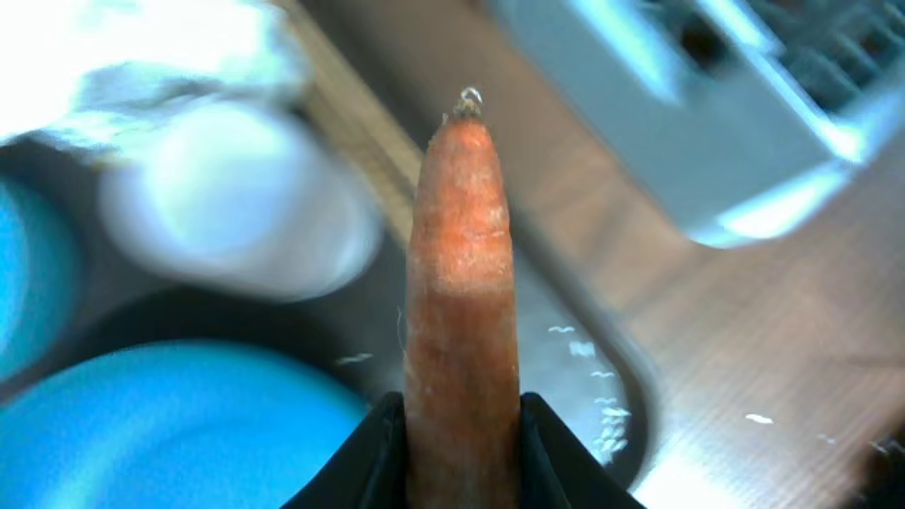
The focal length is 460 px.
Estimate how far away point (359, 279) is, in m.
0.227
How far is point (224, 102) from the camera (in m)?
0.226
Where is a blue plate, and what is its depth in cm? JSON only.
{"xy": [184, 423], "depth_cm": 21.3}
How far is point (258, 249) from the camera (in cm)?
22.5
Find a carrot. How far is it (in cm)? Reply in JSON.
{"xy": [463, 347], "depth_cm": 8.3}
